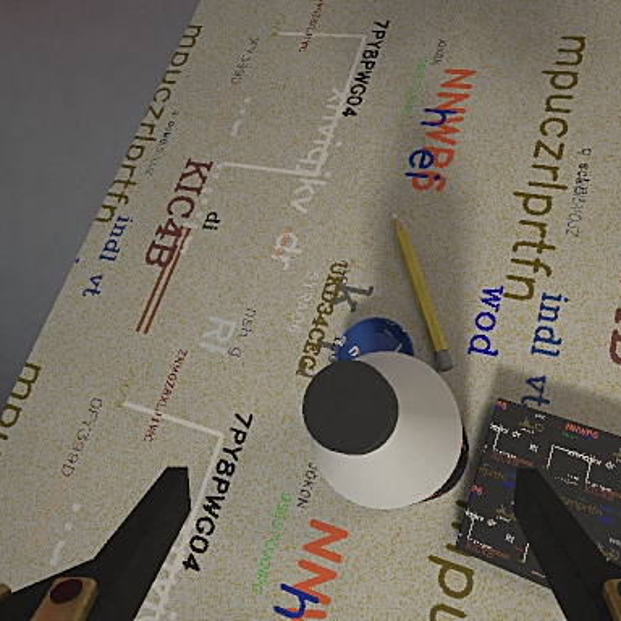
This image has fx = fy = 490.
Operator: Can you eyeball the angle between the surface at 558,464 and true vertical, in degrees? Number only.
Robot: 90
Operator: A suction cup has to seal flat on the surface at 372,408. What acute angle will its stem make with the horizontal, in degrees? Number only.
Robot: 90
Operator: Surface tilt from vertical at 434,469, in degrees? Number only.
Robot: 27
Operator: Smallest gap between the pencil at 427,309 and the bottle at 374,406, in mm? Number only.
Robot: 23
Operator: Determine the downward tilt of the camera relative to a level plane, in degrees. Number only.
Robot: 63
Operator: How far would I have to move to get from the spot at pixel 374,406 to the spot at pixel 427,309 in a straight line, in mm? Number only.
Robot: 219
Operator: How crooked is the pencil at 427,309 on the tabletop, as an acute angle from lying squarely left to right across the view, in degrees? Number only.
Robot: 77
